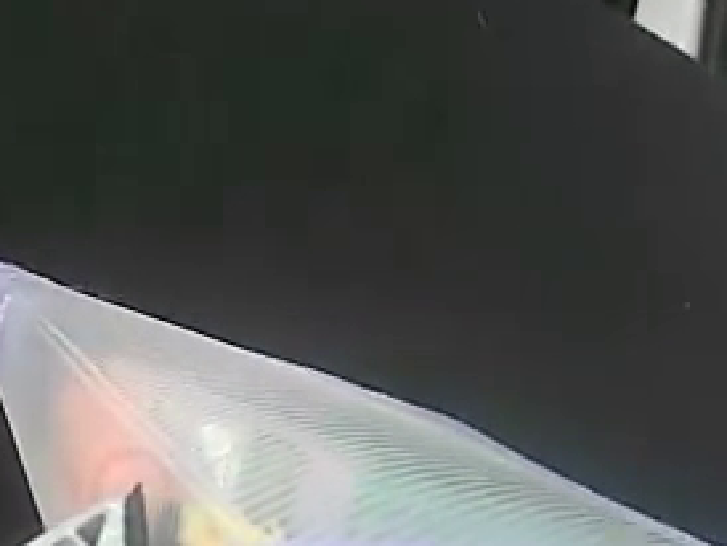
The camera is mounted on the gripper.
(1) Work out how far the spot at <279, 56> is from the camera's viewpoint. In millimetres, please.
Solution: Approximately 426 mm.
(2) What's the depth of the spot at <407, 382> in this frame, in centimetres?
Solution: It's roughly 40.3 cm from the lens.
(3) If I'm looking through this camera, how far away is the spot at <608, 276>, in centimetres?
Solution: It's 46.0 cm away.
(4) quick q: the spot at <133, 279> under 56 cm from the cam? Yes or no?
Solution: yes
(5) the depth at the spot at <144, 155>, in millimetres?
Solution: Close to 388 mm.
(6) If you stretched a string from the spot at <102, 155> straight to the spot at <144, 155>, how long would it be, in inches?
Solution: roughly 0.6 in
